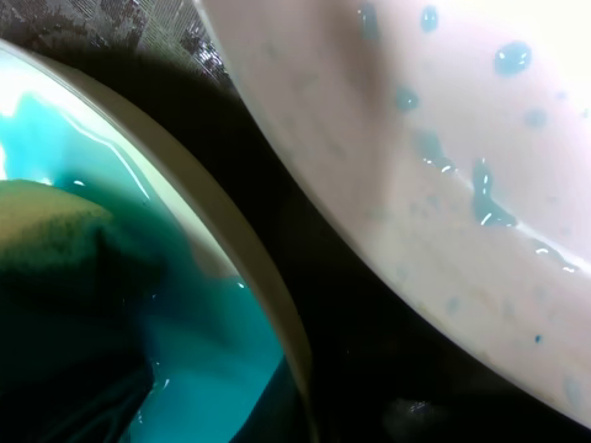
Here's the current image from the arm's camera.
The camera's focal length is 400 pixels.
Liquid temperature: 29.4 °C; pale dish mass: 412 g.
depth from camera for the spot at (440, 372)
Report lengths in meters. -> About 0.083 m.
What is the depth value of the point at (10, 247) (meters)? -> About 0.091 m.
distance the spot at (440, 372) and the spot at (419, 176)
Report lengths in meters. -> About 0.046 m.
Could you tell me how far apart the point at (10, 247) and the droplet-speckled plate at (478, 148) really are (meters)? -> About 0.098 m.
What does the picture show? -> A close-up of a round-rimmed container holding blue-green liquid with a dark object in it, beside a pale, curved dish spotted with bluish droplets, on a dark surface.
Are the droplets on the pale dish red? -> No, the droplets on the pale dish are bluish.
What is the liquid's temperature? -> The liquid's temperature is 29.4 °C.
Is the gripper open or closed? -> It isn't clear from this view whether the gripper is open or closed.
